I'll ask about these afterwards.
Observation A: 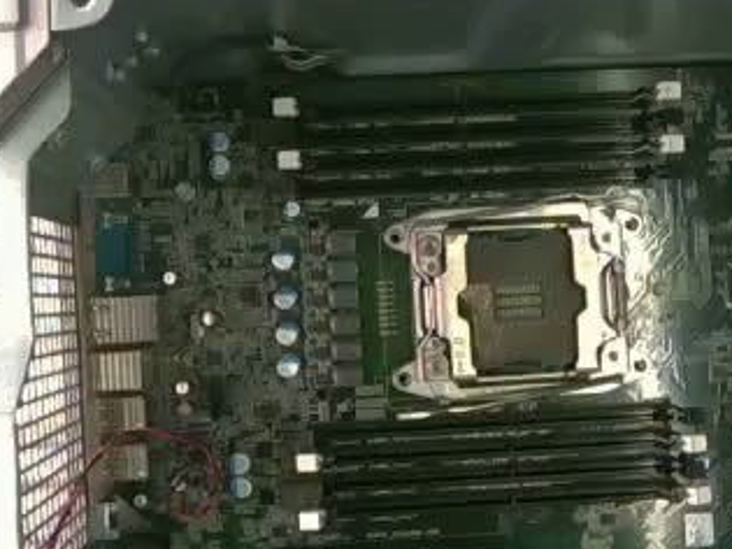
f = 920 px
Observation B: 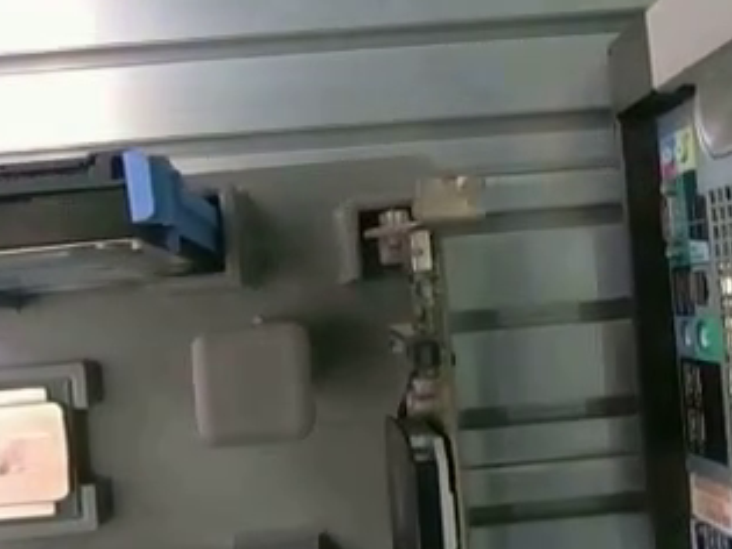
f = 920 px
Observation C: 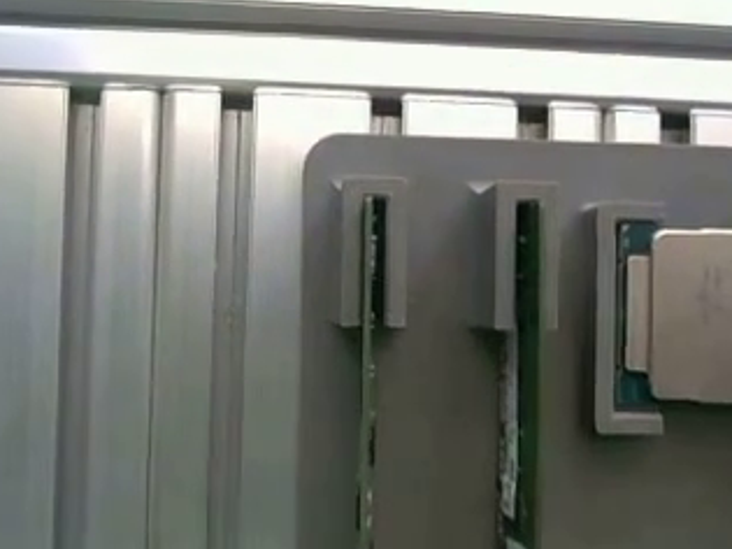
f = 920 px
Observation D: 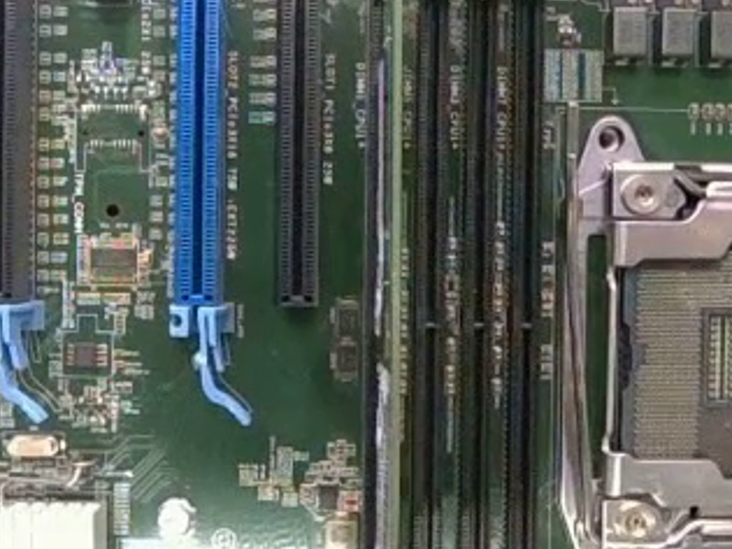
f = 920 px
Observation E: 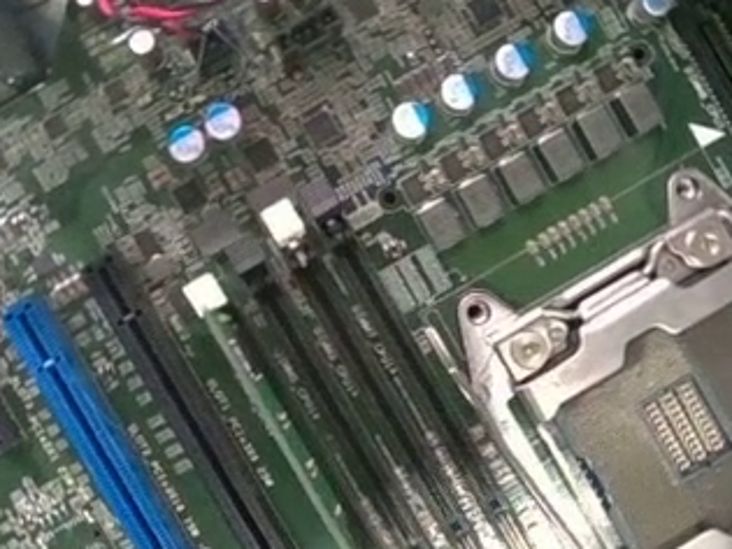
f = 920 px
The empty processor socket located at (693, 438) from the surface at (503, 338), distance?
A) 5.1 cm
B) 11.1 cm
A)
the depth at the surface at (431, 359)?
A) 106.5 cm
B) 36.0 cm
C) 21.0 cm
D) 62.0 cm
C)
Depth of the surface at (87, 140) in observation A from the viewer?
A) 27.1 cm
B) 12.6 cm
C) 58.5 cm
A)
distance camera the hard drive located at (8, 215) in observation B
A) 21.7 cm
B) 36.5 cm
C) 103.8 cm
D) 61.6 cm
A)
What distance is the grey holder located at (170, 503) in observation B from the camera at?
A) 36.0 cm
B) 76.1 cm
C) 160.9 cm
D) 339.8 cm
A)
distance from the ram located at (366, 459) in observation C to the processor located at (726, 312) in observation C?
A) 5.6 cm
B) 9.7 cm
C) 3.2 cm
B)
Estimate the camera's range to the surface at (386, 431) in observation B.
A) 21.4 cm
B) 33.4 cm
B)
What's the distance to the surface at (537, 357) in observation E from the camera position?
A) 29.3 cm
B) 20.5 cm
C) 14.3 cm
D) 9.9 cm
B)
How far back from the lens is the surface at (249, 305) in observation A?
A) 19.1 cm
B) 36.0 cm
B)
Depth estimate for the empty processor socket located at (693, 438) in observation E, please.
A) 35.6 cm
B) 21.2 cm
B)
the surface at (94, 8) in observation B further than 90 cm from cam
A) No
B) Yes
A)
